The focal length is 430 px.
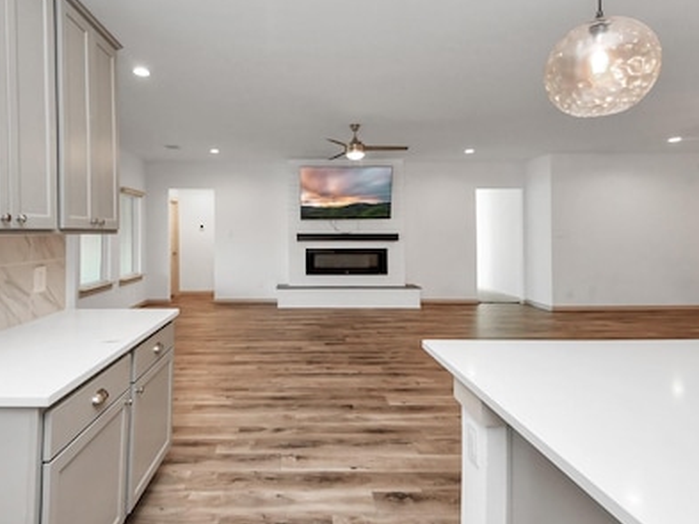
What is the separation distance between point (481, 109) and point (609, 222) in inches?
173

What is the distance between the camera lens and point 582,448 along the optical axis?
0.99 m

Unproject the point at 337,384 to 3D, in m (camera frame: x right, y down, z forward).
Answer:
(-0.15, 1.05, 3.91)

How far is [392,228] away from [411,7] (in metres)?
5.38

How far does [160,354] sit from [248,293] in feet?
19.4

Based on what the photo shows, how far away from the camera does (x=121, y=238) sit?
667cm

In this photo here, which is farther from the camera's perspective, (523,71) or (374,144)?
(374,144)

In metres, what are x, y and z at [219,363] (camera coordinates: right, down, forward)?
(-1.35, 1.00, 4.34)

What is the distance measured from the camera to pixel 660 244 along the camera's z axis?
808 cm

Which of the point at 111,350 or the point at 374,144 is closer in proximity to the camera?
the point at 111,350

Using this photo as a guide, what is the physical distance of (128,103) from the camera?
157 inches

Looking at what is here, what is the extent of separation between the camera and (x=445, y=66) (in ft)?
11.3

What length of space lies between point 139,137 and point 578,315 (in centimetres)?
728

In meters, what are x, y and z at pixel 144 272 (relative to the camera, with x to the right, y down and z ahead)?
(-3.79, 0.17, 7.51)

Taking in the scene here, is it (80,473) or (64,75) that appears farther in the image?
(64,75)

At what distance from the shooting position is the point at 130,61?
9.69ft

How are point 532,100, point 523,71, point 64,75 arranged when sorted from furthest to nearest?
point 532,100 → point 523,71 → point 64,75

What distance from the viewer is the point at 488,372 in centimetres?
148

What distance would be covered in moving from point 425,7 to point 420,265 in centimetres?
615

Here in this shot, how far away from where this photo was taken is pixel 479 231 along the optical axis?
1049 centimetres

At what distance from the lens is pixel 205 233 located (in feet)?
29.8

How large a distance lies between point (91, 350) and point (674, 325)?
7.58m

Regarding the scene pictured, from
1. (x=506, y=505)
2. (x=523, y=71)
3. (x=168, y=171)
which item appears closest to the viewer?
(x=506, y=505)
